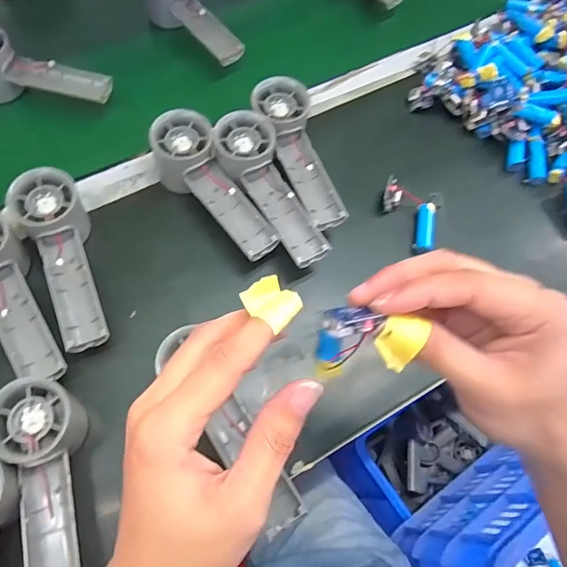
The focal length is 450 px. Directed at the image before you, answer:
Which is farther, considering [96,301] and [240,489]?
[96,301]

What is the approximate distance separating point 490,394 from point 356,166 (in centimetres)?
34.7

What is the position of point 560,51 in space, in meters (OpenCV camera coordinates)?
(0.299, -0.252, 0.537)

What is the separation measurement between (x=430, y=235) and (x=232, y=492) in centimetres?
33.6

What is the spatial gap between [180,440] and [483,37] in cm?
56.4

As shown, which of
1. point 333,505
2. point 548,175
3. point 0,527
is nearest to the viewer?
point 0,527

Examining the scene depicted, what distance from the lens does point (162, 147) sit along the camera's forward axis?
0.410 metres

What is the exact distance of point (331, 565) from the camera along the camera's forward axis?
19.27 inches

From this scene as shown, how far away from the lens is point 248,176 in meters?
0.427

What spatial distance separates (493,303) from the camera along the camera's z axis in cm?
20.7

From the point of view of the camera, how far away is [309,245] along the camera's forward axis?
1.340ft

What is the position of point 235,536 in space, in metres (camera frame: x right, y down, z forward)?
(-0.020, 0.104, 0.178)

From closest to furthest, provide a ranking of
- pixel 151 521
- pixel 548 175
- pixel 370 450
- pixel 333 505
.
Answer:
pixel 151 521 → pixel 548 175 → pixel 333 505 → pixel 370 450

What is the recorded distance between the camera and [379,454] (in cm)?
95.5

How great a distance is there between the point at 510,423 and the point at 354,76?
0.436 meters

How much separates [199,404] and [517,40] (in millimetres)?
555

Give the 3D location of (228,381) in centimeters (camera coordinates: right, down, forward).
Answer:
(-2.4, 4.2, 18.7)

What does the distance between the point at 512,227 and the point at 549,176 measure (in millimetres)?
59

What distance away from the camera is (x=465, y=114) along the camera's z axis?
0.521 m

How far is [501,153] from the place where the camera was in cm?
51.1

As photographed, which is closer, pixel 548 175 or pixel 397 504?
pixel 548 175

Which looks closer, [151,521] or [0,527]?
[151,521]

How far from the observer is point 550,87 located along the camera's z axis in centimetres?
51.7
